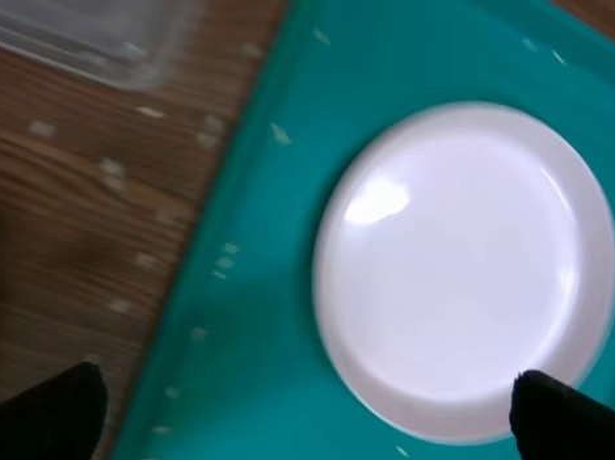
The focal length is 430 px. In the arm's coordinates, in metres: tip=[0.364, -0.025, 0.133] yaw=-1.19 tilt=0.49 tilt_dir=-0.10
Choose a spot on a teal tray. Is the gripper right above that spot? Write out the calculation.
Teal tray: at (375, 59)
Where the gripper would land: (248, 293)
Offset right in the image ≈ 0.069 m
Offset up in the image ≈ 0.130 m
Image right, in the arm's axes = (cos(yaw), sin(yaw)) = (cos(-1.19), sin(-1.19)) = (0.372, -0.928)
Image up, in the arm's axes = (-sin(yaw), cos(yaw)) = (0.928, 0.372)
Move = offset right × image right + offset up × image up = 0.069 × (0.372, -0.928) + 0.130 × (0.928, 0.372) = (0.146, -0.016) m
Target = tip + move = (0.364, -0.025) + (0.146, -0.016) = (0.510, -0.041) m
Length of the move = √(0.146² + (-0.016)²) = 0.147 m
Lined up (within 0.02 m)? 0.147 ≥ 0.02, so no
